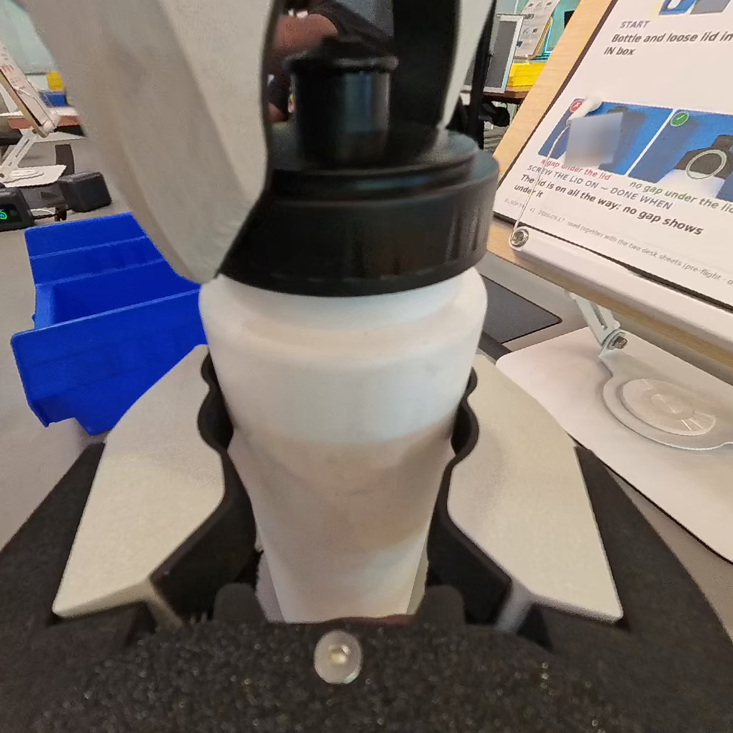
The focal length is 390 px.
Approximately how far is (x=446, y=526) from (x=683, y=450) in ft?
1.03

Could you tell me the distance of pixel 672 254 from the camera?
21.6 cm

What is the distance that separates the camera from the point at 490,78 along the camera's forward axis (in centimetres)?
217.9

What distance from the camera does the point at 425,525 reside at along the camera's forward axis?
0.417 ft

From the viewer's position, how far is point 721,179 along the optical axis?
0.21 meters

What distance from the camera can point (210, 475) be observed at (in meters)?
0.08

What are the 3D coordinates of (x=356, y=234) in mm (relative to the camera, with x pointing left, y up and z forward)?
(2, 21, 65)

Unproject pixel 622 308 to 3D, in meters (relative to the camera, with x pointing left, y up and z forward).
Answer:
(-0.141, 0.031, 0.229)

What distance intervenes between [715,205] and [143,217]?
261mm

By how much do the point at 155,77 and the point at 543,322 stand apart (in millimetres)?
450

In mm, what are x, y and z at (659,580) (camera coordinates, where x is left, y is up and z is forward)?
(-46, -34, 63)

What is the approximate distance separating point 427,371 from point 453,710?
0.181 feet

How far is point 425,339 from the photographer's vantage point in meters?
0.08

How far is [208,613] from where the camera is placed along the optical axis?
67 mm

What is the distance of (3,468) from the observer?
26.3 cm

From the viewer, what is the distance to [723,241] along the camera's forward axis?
20.4 cm

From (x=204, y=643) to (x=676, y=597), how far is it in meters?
0.07

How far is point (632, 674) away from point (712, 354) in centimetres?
20.5
